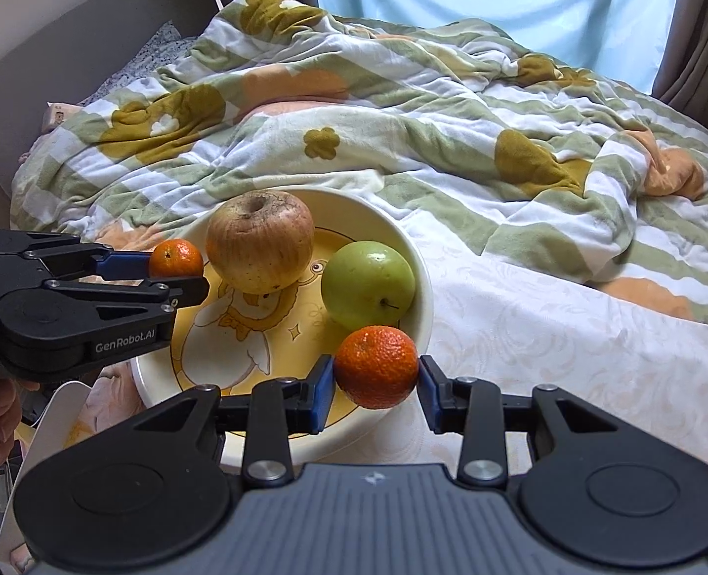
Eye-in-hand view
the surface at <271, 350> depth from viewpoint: 22.7cm
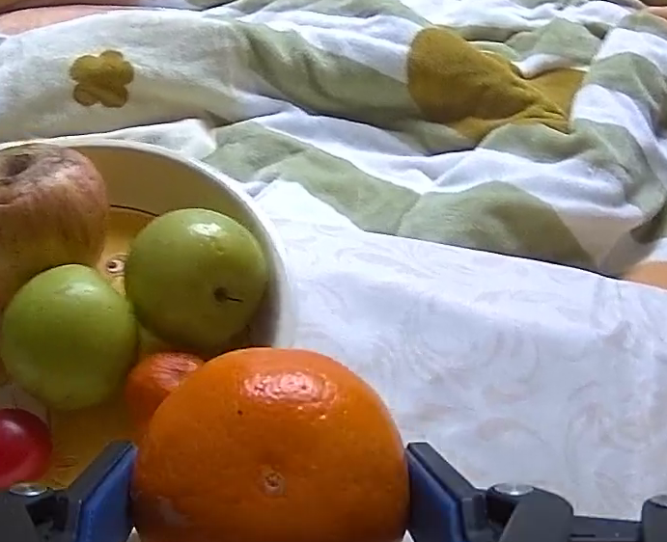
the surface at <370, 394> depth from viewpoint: 13.4cm
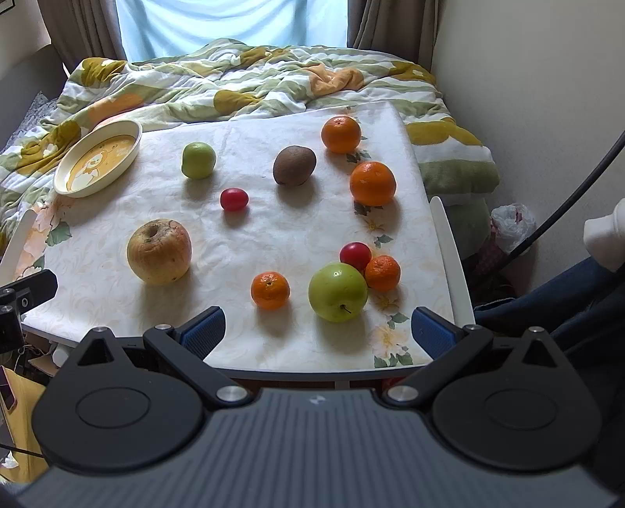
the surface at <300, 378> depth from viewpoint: 23.0cm
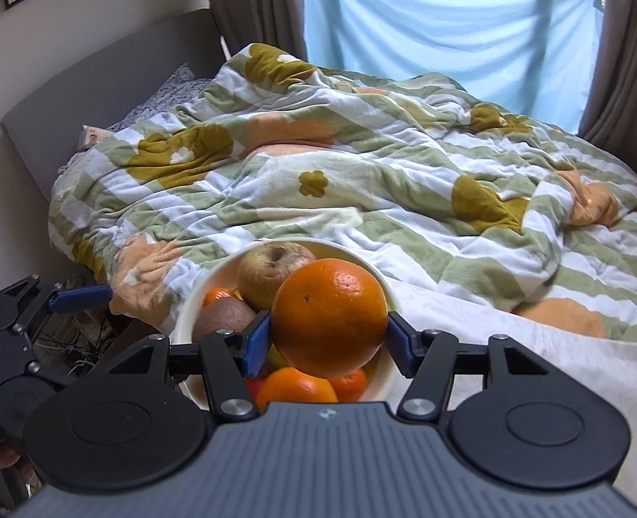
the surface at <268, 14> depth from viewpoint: 100.1cm
